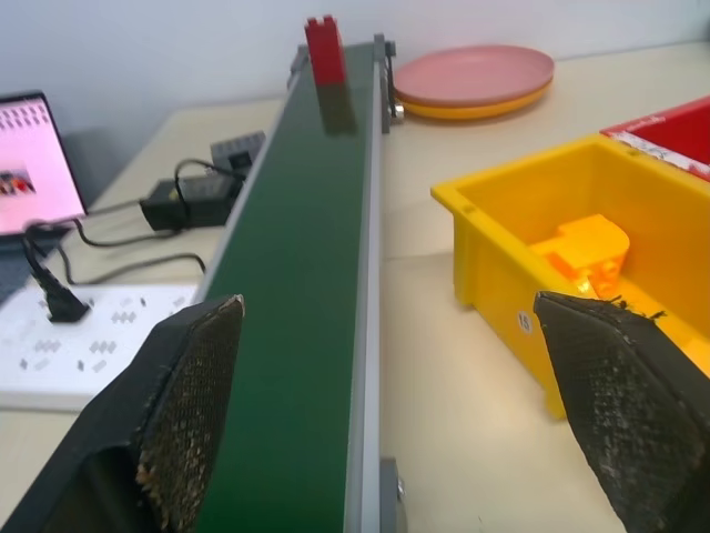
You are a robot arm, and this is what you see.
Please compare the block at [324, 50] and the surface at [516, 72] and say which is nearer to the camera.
The block at [324, 50].
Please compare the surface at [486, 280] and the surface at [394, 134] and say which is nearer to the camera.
The surface at [486, 280].
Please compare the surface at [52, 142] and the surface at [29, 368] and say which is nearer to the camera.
The surface at [29, 368].
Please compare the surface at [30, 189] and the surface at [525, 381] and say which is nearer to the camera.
The surface at [525, 381].
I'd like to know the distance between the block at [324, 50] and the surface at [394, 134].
11.9 cm.
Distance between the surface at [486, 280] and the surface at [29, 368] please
29.0 cm.
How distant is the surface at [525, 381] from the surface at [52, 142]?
76.1 cm.
